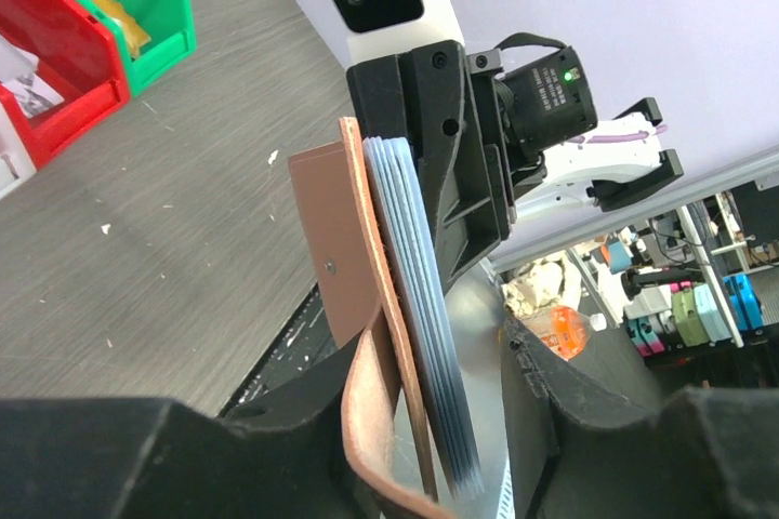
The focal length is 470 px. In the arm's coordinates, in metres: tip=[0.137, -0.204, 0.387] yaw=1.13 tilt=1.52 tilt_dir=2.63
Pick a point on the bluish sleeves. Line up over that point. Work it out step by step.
Bluish sleeves: at (413, 270)
Going straight down, the gripper lands at: (51, 467)
Offset right in the picture ~ -0.036 m (as if seen from straight overhead; perspective puts the point's pixel right of the landing spot)
Offset up in the picture ~ -0.009 m (as if seen from straight overhead; perspective puts the point's pixel above the landing spot)
Picture right, in the arm's axes = (cos(yaw), sin(yaw)) = (cos(1.13), sin(1.13)) = (0.427, 0.904)
Picture up, in the arm's axes = (-sin(yaw), cos(yaw)) = (-0.904, 0.427)
Move = offset right * picture right + offset up * picture up = -0.036 * (0.427, 0.904) + (-0.009) * (-0.904, 0.427) = (-0.007, -0.036) m
Goal = tip + move = (0.137, -0.204) + (-0.007, -0.036) = (0.130, -0.240) m
Length of the move = sqrt((-0.007)**2 + (-0.036)**2) = 0.037 m
Lined up before the move (within 0.02 m)? 0.037 >= 0.02, so no
